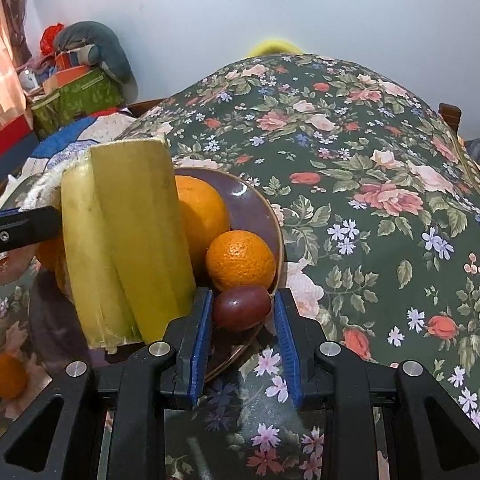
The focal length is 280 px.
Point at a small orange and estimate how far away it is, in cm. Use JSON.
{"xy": [240, 257], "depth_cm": 12.9}
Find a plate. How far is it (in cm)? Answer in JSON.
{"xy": [56, 334], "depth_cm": 14.8}
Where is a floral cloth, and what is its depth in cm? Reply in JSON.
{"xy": [403, 251], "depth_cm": 15.9}
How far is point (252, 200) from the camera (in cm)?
18.5
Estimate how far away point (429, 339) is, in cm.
12.5
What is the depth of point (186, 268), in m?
0.116
